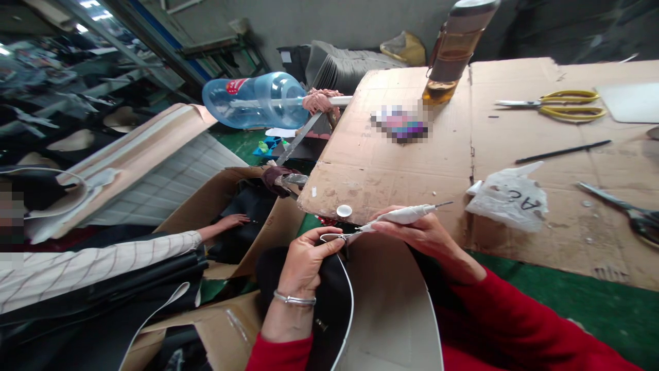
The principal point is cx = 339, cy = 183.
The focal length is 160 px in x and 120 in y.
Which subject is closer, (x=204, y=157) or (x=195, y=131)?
(x=195, y=131)

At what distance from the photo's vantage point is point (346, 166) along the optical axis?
38.9 centimetres

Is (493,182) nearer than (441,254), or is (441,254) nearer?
(441,254)

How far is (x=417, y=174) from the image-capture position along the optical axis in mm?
342

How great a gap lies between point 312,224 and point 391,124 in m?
0.916

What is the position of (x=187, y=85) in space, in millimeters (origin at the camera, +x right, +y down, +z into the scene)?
(-1736, -1489, 1836)

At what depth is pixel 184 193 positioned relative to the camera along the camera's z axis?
93.5 cm

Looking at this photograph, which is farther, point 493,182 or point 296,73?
point 296,73

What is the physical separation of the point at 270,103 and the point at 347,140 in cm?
37.0

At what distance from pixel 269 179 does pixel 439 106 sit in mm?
522

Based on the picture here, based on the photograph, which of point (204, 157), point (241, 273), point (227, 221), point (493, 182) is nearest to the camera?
point (493, 182)

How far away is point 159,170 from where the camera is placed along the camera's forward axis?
0.801 m

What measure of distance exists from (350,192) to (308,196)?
0.098m

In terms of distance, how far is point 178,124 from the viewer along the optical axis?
948mm

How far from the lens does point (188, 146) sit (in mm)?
860

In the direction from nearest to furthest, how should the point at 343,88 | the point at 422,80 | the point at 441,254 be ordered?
the point at 441,254, the point at 422,80, the point at 343,88

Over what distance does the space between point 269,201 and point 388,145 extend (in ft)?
2.964

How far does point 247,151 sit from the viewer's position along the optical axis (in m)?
1.592

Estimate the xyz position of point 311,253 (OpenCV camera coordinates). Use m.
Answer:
(-0.042, 0.143, 0.248)

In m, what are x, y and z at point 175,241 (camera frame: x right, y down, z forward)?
(-0.537, 0.252, 0.525)

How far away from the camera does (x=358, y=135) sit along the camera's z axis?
0.435 metres

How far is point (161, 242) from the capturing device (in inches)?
19.49

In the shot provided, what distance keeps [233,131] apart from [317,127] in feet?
4.546
